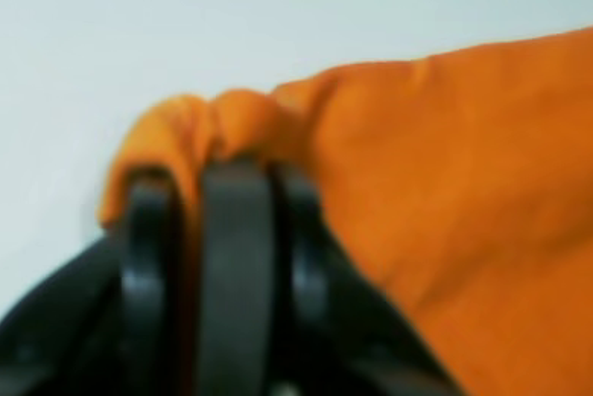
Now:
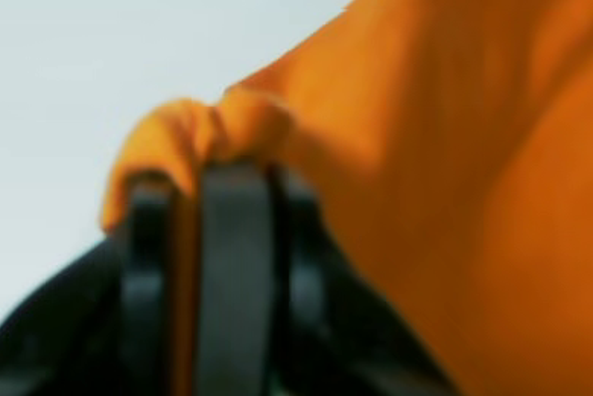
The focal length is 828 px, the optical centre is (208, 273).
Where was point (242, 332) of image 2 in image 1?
moved
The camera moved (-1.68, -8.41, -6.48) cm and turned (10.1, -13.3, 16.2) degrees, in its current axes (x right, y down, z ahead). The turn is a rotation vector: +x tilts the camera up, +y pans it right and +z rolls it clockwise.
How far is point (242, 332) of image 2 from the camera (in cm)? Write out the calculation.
In image 1: it moved, so can't triangulate
Estimated depth: about 9.5 cm
